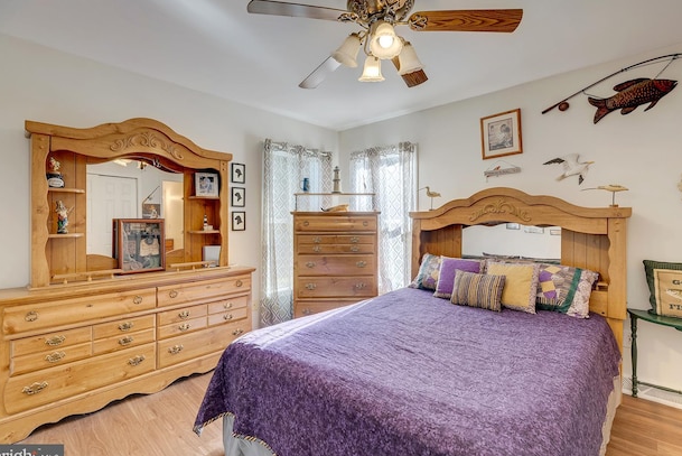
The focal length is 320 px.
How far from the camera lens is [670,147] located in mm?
2293

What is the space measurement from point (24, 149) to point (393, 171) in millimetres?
3244

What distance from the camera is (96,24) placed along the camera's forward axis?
2098 mm

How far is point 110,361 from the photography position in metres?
2.30

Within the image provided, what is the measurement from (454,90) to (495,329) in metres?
2.27

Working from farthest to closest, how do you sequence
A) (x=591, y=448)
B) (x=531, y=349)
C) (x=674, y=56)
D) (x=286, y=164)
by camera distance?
(x=286, y=164)
(x=674, y=56)
(x=531, y=349)
(x=591, y=448)

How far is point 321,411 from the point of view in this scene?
4.25 ft

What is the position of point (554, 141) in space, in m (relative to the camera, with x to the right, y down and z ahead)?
(1.85, -0.74, 2.77)

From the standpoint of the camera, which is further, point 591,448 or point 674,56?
point 674,56

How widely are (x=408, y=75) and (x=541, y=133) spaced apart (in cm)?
159

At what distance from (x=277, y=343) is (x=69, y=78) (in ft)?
8.36

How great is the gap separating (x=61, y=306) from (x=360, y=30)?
105 inches

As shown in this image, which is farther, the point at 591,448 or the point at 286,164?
the point at 286,164

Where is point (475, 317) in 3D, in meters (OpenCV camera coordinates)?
(0.92, 0.61, 2.19)

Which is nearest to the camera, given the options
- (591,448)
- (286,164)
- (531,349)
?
(591,448)

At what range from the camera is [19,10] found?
1984mm

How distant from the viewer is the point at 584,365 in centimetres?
151

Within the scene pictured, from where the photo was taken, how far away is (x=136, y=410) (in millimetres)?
2300

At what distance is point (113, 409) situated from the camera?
2312mm

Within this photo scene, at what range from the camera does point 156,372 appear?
2.51 metres

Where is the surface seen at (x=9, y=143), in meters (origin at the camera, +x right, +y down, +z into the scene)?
(-2.26, -0.57, 2.25)

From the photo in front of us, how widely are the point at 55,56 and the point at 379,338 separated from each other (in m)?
3.04

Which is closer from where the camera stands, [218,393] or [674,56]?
[218,393]
